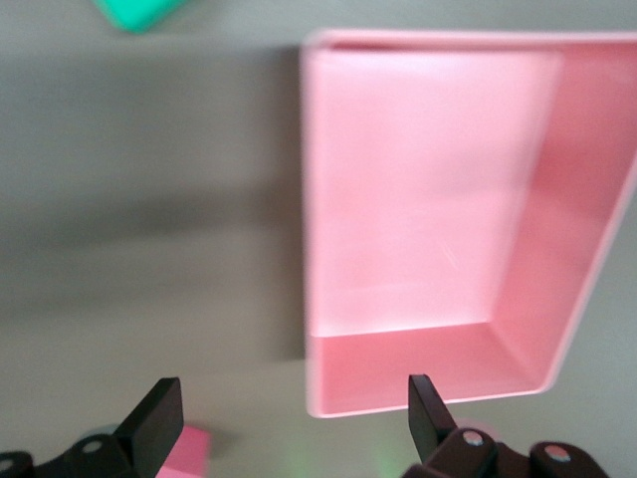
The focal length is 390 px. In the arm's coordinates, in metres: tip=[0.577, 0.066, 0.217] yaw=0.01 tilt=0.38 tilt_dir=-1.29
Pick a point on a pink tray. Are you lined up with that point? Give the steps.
Pink tray: pixel (470, 171)
Where the gripper would land: (280, 196)
Error right in the picture ≈ 0.183 m
Error up in the picture ≈ 0.016 m
Picture right, in the arm's axes = (cos(yaw), sin(yaw)) = (cos(0.01), sin(0.01)) = (1.000, 0.010)
Picture up, in the arm's axes = (-sin(yaw), cos(yaw)) = (-0.010, 1.000)
Move = error right × picture right + error up × picture up = 0.183 × (1.000, 0.010) + 0.016 × (-0.010, 1.000) = (0.183, 0.018) m
Target = tip + move = (0.577, 0.066) + (0.183, 0.018) = (0.760, 0.084) m
Length of the move = √(0.183² + 0.018²) = 0.184 m
Lined up (within 0.02 m)? 0.184 ≥ 0.02, so no
